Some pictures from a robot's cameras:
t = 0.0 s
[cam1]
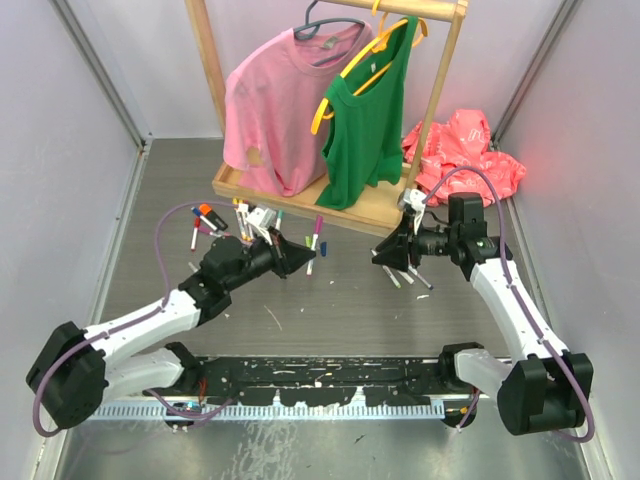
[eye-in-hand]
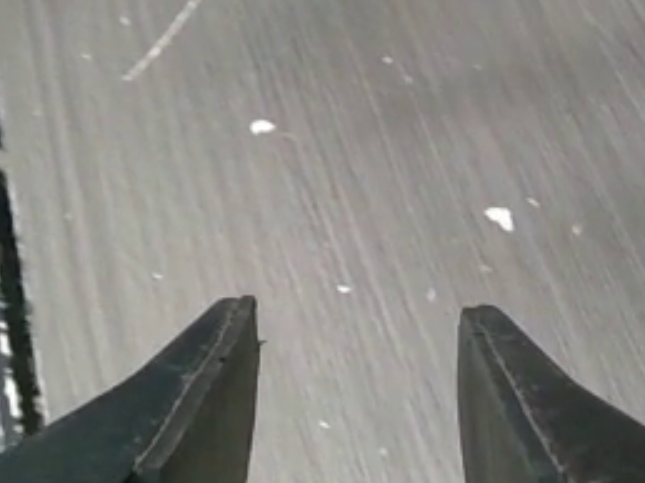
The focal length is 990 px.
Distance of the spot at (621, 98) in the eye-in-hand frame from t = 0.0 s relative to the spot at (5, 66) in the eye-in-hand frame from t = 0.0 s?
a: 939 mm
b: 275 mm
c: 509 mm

b

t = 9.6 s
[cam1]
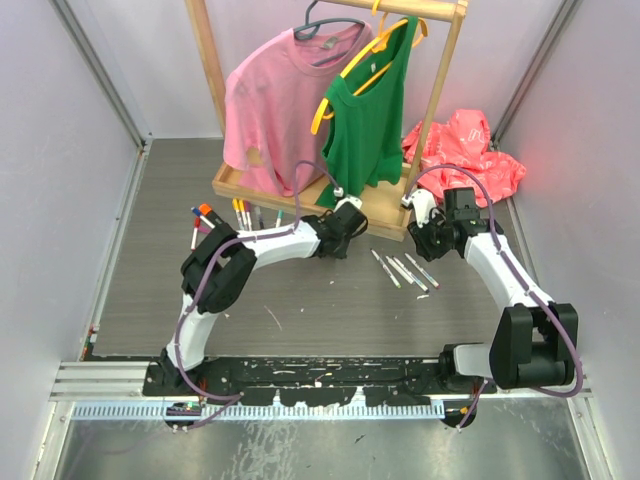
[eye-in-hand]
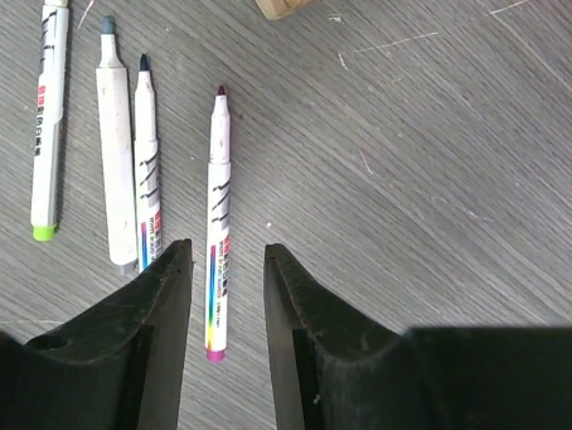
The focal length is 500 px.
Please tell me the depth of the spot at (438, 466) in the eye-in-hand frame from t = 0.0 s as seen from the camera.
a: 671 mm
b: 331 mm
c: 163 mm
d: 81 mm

b

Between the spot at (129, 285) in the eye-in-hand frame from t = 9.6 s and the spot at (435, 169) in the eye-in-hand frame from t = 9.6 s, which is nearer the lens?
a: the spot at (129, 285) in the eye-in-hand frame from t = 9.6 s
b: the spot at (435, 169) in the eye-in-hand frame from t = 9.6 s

a

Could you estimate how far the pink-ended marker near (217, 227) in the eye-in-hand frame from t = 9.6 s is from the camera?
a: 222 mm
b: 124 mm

a

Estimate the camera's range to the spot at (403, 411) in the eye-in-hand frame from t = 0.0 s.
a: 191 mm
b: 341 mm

b

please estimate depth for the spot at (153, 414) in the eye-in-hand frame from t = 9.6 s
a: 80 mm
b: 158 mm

a

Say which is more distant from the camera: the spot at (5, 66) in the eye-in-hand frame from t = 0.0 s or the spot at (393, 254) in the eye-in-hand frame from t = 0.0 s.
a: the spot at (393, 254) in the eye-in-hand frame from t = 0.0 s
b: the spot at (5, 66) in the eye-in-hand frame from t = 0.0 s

b

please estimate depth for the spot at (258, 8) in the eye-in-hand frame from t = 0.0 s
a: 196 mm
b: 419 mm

b

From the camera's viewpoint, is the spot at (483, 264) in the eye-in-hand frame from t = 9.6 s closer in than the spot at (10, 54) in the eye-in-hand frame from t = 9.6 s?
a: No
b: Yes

a

